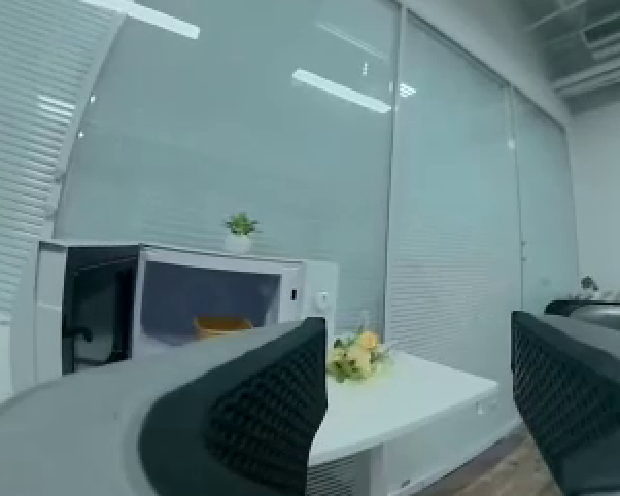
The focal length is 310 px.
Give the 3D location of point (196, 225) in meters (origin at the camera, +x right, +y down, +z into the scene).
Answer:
(-0.330, -0.057, 0.946)

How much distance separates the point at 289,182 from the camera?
1.057 metres

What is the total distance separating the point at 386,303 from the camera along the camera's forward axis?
122.3cm

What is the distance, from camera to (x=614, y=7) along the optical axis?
1.287 meters

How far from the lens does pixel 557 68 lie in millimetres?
1977

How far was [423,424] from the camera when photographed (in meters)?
0.511

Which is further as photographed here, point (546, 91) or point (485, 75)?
point (546, 91)

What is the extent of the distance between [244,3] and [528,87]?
2.148 metres

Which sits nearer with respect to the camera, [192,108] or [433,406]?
[433,406]

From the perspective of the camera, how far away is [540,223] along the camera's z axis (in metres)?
1.799

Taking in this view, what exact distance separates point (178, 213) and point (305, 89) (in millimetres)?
605

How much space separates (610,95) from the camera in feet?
5.788

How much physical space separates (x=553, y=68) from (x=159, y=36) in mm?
3166

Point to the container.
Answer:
(225, 328)

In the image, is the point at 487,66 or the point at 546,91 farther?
the point at 546,91

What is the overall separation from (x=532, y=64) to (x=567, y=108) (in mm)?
737

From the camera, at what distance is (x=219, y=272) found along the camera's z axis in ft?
3.076

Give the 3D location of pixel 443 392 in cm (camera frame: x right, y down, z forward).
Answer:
(25.6, 31.3, 60.8)
